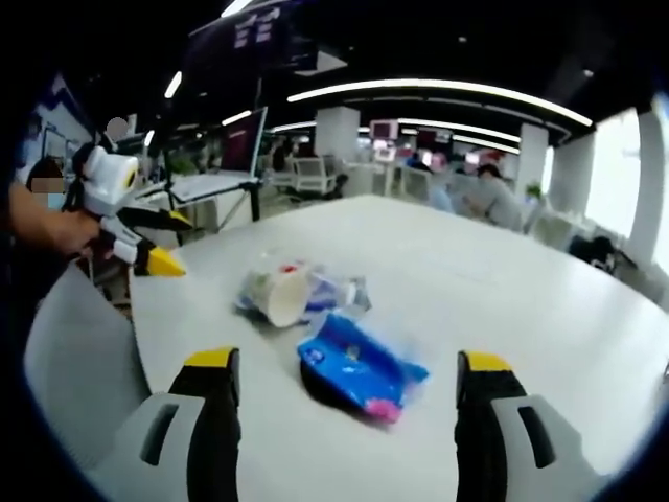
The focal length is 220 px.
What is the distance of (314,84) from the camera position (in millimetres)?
3837

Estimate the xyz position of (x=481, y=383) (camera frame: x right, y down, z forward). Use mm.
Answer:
(52, 49, 62)

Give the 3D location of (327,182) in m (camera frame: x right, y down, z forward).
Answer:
(-0.263, -1.154, 3.423)

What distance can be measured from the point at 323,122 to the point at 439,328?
572.1cm

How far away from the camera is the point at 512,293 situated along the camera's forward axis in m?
0.39

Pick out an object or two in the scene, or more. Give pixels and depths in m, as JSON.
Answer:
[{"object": "blue wrapper", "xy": [361, 361], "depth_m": 0.221}, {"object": "cup", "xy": [284, 298], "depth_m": 0.280}]

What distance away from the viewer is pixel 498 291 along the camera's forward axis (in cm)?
39.4

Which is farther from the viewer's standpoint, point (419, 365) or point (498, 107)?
point (498, 107)

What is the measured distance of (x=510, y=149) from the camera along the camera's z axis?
413.1cm

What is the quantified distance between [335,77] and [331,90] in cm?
33.6

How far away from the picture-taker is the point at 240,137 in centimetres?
66.2

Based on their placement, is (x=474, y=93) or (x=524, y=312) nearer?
(x=524, y=312)

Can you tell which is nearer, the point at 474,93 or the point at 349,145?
the point at 474,93

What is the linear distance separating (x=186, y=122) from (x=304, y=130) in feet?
10.03

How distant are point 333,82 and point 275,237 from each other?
15.559ft

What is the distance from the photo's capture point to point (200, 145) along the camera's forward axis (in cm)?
390.7

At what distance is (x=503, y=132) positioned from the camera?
400.9 cm

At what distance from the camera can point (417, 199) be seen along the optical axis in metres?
2.17
